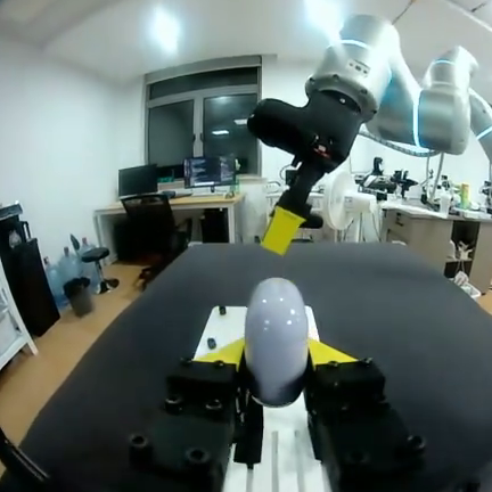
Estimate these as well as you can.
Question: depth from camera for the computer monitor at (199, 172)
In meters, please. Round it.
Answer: ~2.35 meters

